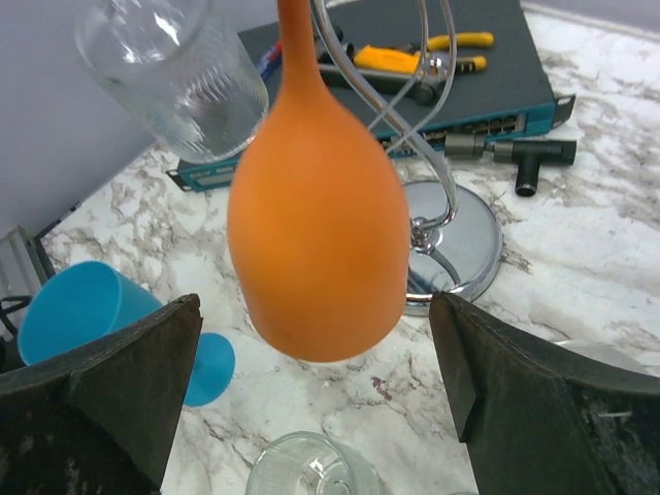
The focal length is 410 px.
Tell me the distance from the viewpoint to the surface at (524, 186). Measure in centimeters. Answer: Its depth is about 39.2 cm.
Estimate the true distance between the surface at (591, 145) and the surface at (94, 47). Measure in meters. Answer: The distance is about 0.443 m.
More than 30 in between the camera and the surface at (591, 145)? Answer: no
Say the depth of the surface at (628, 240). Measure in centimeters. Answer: Roughly 35.5 cm.
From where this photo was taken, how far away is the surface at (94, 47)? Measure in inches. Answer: It's 6.5 in away.
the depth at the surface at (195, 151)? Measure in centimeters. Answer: That's 20.5 cm.
